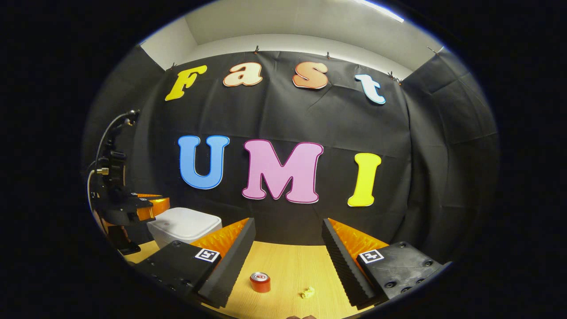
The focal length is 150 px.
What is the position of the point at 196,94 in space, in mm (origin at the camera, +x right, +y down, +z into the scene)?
(-498, -439, 579)

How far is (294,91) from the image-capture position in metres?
0.601

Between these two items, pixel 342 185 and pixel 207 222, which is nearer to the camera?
pixel 207 222

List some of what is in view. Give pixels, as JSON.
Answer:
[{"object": "can", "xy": [260, 282]}]

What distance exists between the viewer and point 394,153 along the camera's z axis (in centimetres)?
57.6

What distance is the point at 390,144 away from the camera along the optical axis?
0.579 m

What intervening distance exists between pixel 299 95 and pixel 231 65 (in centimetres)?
51.2

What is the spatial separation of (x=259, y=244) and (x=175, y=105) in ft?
3.171

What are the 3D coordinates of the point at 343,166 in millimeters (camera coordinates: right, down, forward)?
(246, 14, 569)

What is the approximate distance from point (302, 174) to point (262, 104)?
400 mm

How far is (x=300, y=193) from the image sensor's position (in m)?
0.569

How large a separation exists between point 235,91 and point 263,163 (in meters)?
0.446

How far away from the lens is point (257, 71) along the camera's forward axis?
61.5 centimetres

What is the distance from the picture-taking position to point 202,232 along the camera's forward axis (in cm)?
25.6

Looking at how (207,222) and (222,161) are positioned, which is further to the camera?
(222,161)

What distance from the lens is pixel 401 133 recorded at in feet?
1.920

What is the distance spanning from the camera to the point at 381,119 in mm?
590
